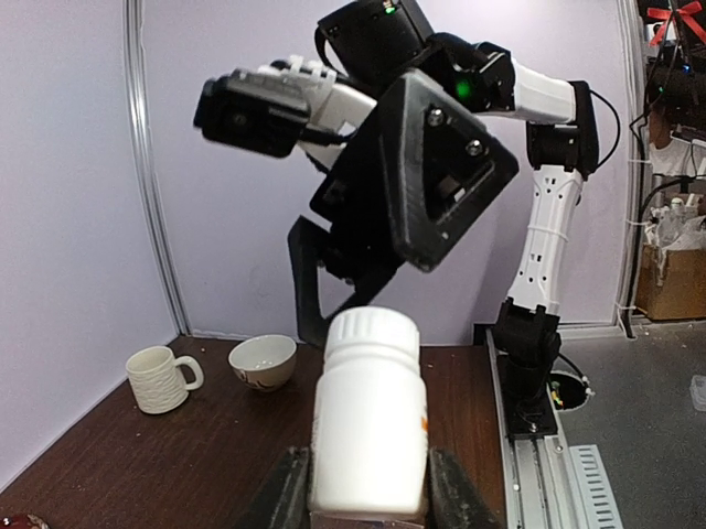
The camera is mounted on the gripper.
Is point (159, 322) further away from the camera than point (199, 380)? Write 1 for yes and 0 for no. -> 1
Please compute the straight-line distance between point (451, 311) and point (159, 322). Answer in cm. -> 67.7 cm
Depth estimate for point (543, 486), please. Answer in cm. -> 34.8 cm
Tell me which of point (598, 305) and point (239, 82) is more distant from the lens. -> Point (598, 305)
